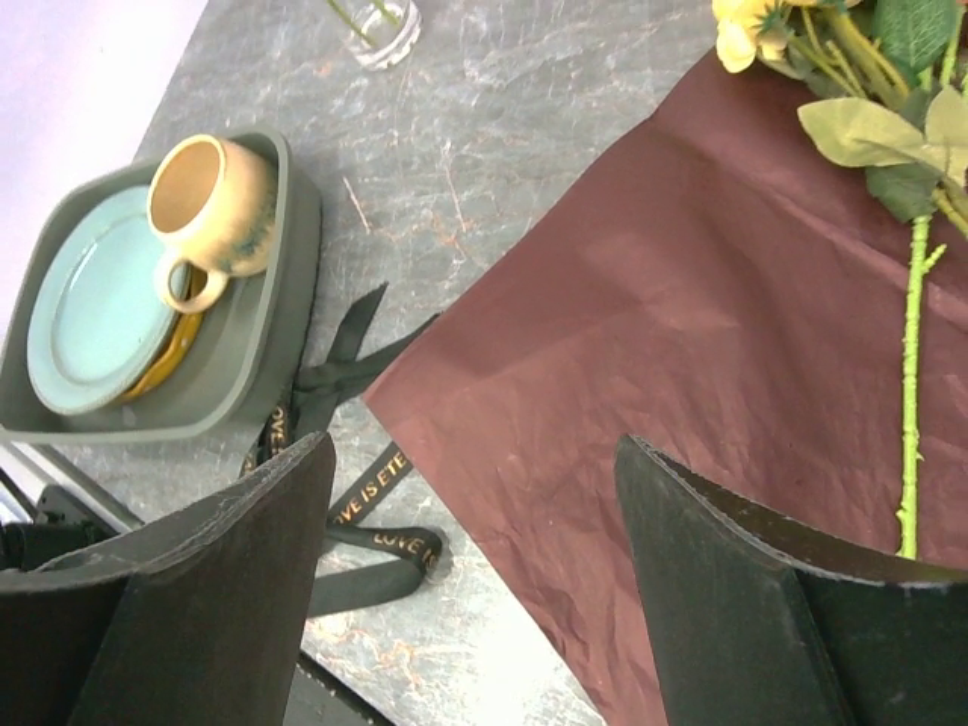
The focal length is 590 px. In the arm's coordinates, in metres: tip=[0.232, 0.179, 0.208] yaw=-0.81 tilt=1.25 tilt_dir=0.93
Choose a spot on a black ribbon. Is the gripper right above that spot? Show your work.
Black ribbon: at (321, 389)
Going straight down, the gripper lands at: (648, 511)
Offset right in the image ≈ -0.230 m
Offset up in the image ≈ 0.100 m
Image right, in the arm's axes = (cos(yaw), sin(yaw)) = (cos(-0.81), sin(-0.81)) = (0.689, -0.724)
Image up, in the arm's axes = (-sin(yaw), cos(yaw)) = (0.724, 0.689)
Move = offset right * image right + offset up * image up = -0.230 * (0.689, -0.724) + 0.100 * (0.724, 0.689) = (-0.086, 0.235) m
New position = tip + move = (0.232, 0.179) + (-0.086, 0.235) = (0.146, 0.414) m
Distance to move = sqrt((-0.086)^2 + 0.235^2) = 0.250 m
Lined up (within 0.02 m)? 0.250 >= 0.02, so no
